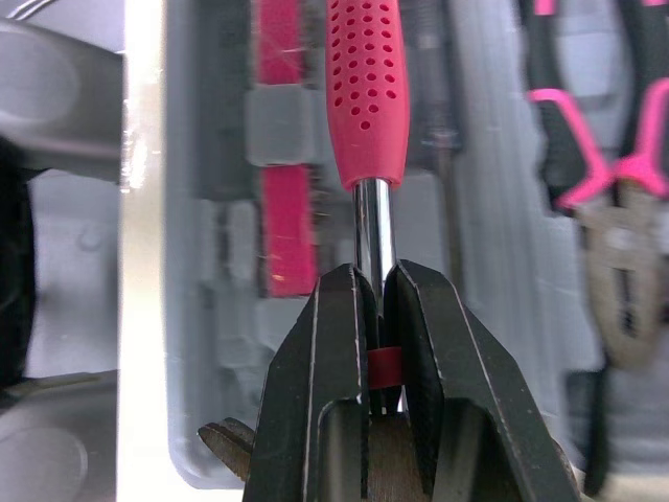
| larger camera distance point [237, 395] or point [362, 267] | Point [237, 395]. |
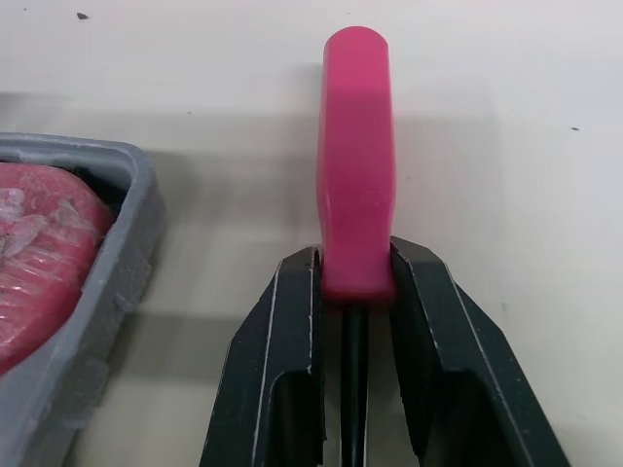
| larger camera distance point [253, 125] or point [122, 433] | Point [253, 125]. |
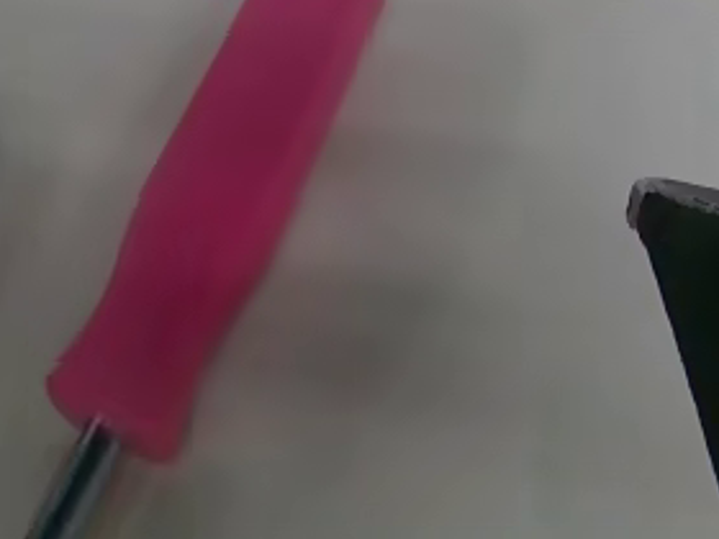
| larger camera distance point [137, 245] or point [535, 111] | Point [535, 111]. |
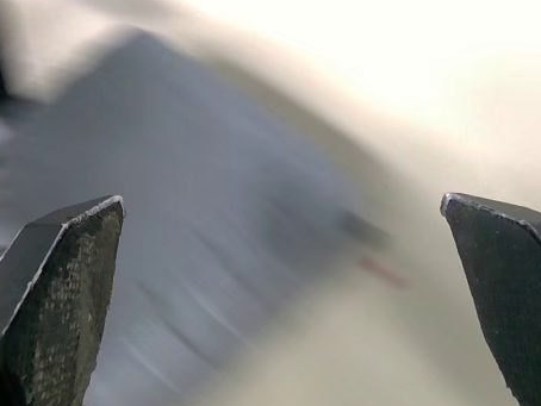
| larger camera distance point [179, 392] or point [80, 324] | Point [179, 392]. |
